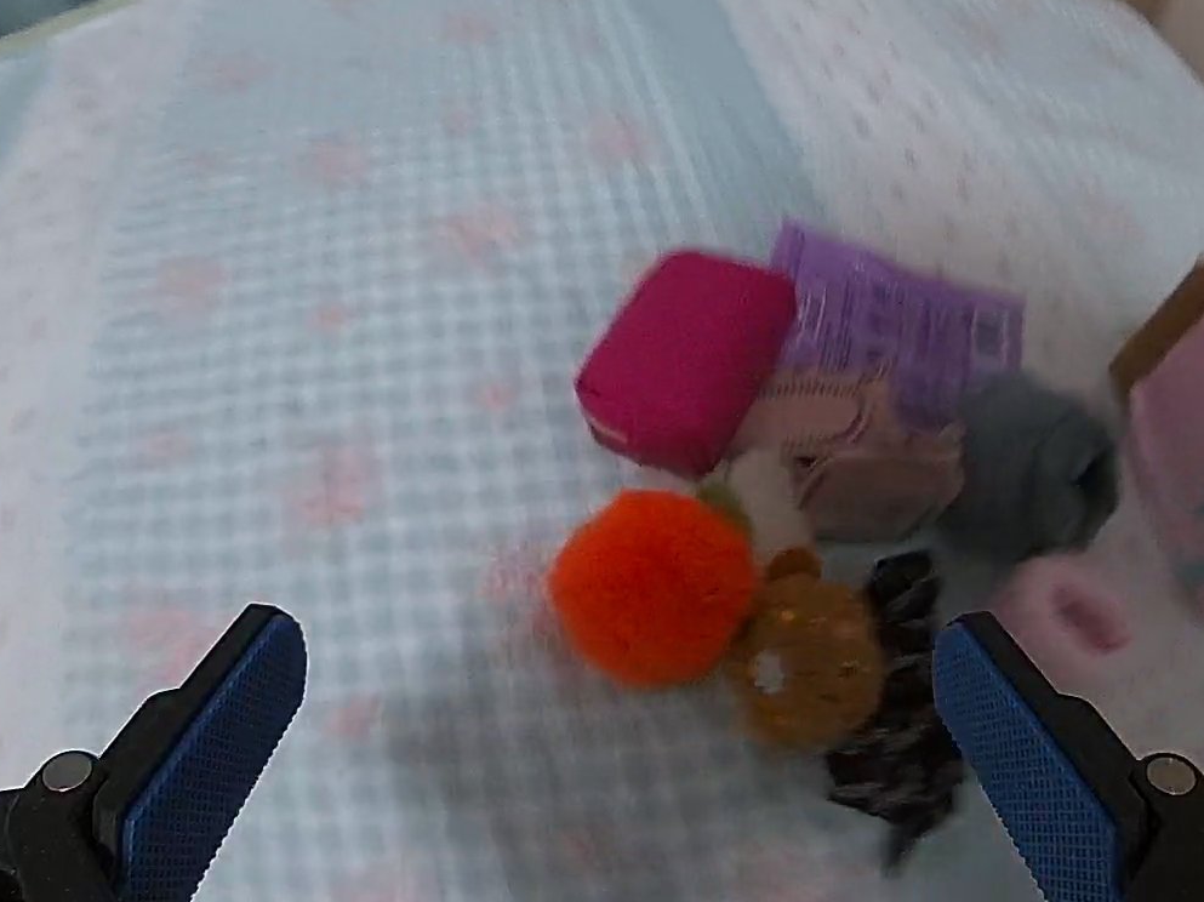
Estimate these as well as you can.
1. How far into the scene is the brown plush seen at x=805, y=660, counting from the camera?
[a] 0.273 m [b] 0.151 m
a
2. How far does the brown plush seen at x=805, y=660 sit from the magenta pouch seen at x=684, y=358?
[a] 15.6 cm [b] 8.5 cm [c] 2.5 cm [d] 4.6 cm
a
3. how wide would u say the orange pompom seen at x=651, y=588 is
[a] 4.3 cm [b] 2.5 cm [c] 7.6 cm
c
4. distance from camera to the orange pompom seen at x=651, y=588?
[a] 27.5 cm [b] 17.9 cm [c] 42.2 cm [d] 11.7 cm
a
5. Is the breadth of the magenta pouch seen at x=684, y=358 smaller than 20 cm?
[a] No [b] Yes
b
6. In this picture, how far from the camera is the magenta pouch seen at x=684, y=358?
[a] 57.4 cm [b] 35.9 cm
b
